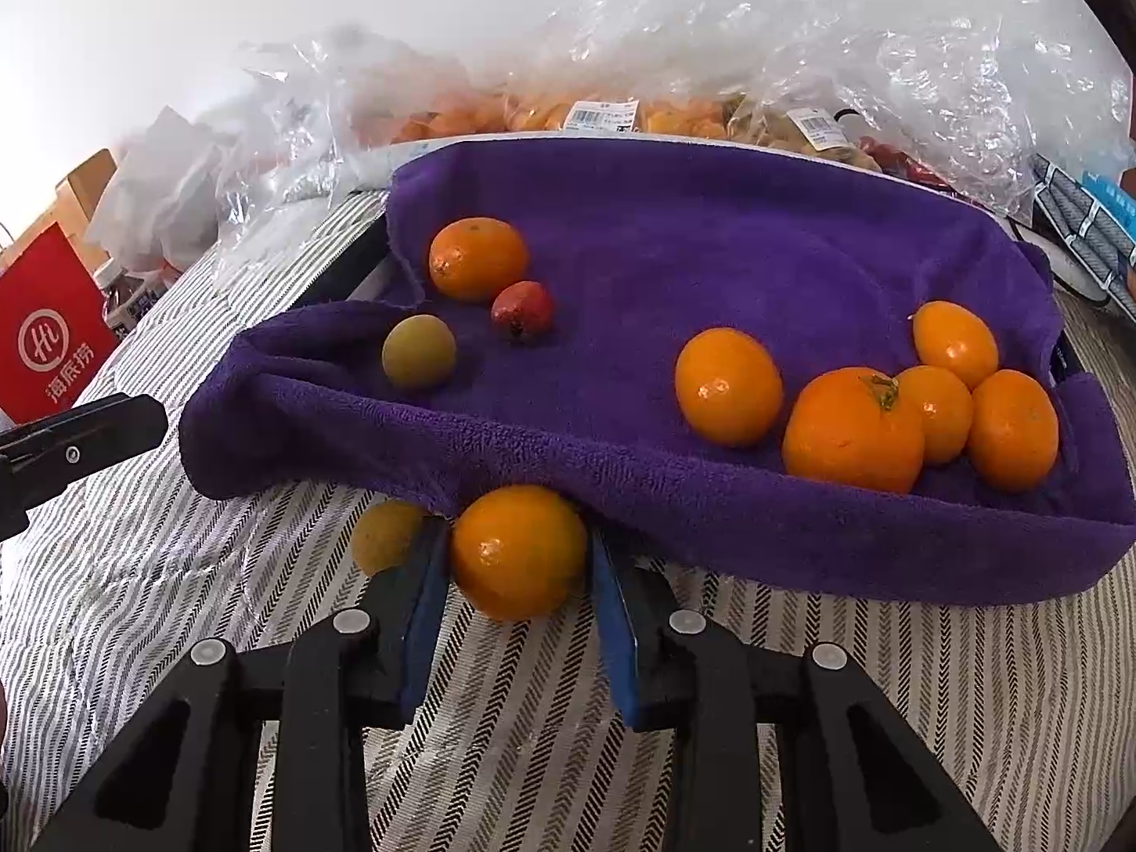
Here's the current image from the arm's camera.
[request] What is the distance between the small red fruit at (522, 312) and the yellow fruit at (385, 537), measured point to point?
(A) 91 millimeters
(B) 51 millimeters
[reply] (A) 91 millimeters
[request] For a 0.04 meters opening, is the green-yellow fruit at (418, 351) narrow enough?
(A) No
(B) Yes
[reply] (B) Yes
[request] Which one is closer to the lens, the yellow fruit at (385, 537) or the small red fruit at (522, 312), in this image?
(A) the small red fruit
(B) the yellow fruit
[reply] (B) the yellow fruit
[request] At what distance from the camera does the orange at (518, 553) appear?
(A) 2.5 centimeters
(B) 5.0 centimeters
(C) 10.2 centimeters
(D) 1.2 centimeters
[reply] (C) 10.2 centimeters
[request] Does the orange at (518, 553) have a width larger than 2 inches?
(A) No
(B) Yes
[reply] (A) No
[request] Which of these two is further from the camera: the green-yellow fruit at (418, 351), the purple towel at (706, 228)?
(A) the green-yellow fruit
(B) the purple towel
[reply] (B) the purple towel
